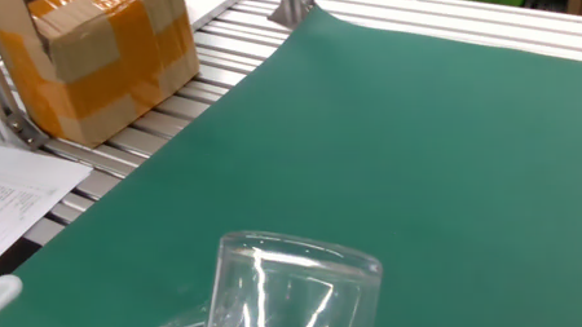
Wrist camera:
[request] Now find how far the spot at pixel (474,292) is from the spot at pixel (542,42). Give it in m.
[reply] Approx. 0.425 m.
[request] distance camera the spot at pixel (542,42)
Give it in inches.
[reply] Approx. 29.9 in.
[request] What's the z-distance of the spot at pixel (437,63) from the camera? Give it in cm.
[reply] Approx. 74.7 cm.
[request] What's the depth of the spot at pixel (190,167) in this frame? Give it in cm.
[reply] Approx. 63.2 cm.
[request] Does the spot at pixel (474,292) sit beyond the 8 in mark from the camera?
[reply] Yep.
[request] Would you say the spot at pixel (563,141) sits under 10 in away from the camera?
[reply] Nope.
